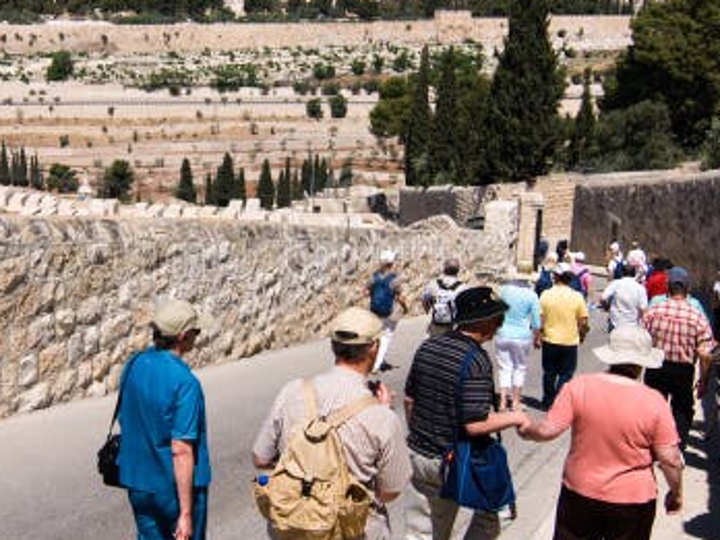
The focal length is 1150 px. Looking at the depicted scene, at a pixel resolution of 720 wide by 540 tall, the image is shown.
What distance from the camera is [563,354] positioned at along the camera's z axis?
879 centimetres

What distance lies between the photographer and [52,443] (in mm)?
6894

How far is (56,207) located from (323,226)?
10.2 ft

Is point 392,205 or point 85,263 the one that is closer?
point 85,263

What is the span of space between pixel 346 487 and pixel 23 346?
432 centimetres

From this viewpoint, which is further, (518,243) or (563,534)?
(518,243)

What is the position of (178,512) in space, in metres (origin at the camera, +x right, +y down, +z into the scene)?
(-0.67, 0.89, 4.20)

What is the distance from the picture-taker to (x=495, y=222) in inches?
870

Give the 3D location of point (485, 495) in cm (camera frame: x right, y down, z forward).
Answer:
(50, 92, 483)

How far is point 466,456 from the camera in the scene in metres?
4.79

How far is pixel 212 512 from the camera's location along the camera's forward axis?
6.18m

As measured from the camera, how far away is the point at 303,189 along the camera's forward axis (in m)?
59.6

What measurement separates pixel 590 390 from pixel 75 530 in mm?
2613

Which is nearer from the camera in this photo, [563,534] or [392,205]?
[563,534]

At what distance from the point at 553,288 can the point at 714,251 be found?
6.10 m

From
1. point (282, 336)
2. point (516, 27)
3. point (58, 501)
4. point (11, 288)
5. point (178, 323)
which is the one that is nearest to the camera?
point (178, 323)

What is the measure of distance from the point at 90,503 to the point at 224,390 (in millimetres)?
3338

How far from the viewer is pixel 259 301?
1101 centimetres

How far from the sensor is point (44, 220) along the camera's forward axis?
7.96 m

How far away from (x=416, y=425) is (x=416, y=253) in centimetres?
1134

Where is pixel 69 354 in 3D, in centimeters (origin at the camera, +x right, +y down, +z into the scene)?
(-202, 59, 783)

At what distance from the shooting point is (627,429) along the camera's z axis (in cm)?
445

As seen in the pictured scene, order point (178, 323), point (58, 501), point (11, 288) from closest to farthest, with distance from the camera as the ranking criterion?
point (178, 323) < point (58, 501) < point (11, 288)
